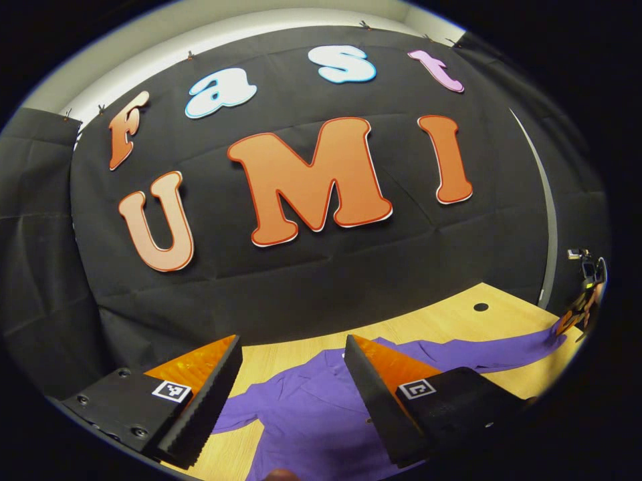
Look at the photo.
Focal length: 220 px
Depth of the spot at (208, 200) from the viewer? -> 0.520 m
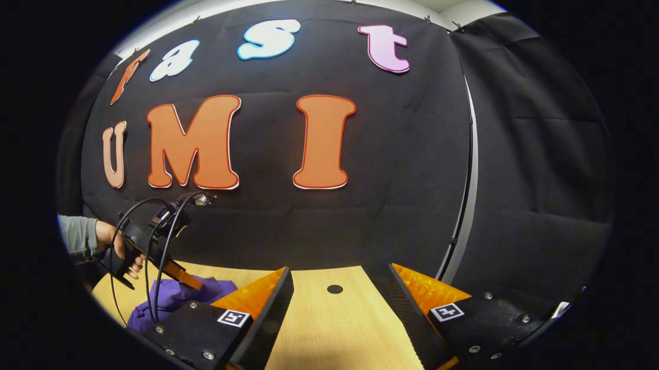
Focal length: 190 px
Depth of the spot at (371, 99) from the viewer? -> 0.512 m
